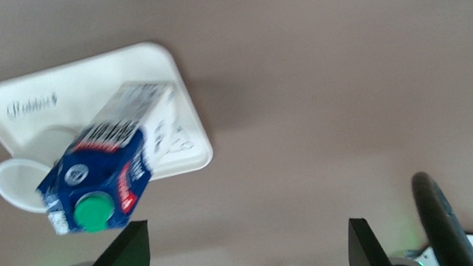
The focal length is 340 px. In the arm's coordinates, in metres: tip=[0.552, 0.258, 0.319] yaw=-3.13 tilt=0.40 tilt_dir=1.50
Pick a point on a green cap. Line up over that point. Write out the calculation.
Green cap: pixel (95, 208)
Where the gripper would land: (267, 25)
Offset right in the picture ≈ -0.158 m
Offset up in the picture ≈ -0.110 m
Picture right, in the arm's axes = (cos(yaw), sin(yaw)) = (cos(-3.13), sin(-3.13)) = (-1.000, -0.012)
Picture up, in the arm's axes = (-sin(yaw), cos(yaw)) = (0.012, -1.000)
Move = offset right × picture right + offset up × picture up = -0.158 × (-1.000, -0.012) + (-0.110) × (0.012, -1.000) = (0.157, 0.112) m
New position = tip + move = (0.552, 0.258) + (0.157, 0.112) = (0.709, 0.370) m
Distance to move = √(0.157² + 0.112²) = 0.193 m
Lined up before moving (within 0.02 m)? 0.193 ≥ 0.02, so no
